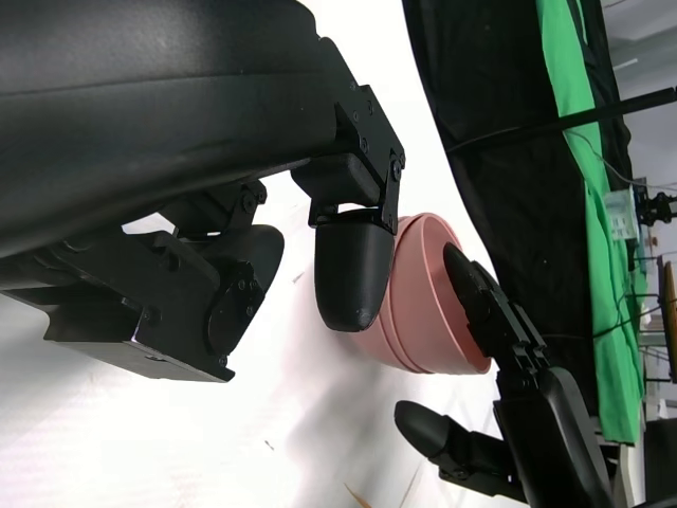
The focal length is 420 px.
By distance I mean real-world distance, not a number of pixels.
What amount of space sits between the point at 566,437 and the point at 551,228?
0.764 meters

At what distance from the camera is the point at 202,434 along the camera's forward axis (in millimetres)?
233

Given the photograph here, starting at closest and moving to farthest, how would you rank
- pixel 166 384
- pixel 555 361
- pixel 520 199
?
pixel 166 384 < pixel 520 199 < pixel 555 361

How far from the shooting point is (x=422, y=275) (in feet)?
0.887

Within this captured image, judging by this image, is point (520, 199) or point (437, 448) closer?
point (437, 448)

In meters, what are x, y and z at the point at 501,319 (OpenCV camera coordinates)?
(0.101, 0.042, 0.269)

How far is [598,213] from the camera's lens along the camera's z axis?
2.906ft

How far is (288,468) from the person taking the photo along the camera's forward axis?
0.908 ft

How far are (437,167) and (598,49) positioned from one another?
0.936 meters

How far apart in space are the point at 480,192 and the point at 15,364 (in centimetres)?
91.4

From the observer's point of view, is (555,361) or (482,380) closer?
(482,380)

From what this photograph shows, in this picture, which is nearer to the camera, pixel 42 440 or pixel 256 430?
pixel 42 440

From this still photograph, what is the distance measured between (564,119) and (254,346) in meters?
0.825

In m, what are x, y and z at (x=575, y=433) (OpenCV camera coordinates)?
(0.132, 0.102, 0.236)

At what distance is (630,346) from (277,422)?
1.127 metres

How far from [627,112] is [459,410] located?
687 millimetres

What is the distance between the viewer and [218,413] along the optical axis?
9.54 inches

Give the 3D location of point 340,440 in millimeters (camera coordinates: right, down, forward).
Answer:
(-3, 143, 320)

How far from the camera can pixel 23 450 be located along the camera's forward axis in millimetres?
171

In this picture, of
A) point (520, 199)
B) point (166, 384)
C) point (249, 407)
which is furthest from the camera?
point (520, 199)

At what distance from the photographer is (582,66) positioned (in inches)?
34.33

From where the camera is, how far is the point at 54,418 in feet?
0.591

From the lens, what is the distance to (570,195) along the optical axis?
34.05 inches
